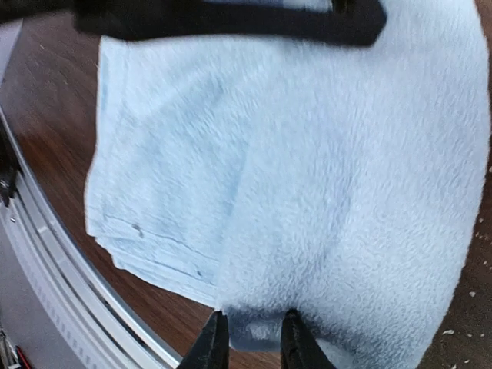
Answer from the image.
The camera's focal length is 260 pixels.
[request] Operator question: how far should I jog the arm left/right and up/down to center on the cloth at [270, 177] in millimetres?
[reply] Right: 6 millimetres, up: 53 millimetres
[request] Would a 10 millimetres advance of the TCP along its approach vector fall short of the cloth at [270, 177]? Write 1 for yes and 0 for no.
[reply] 1
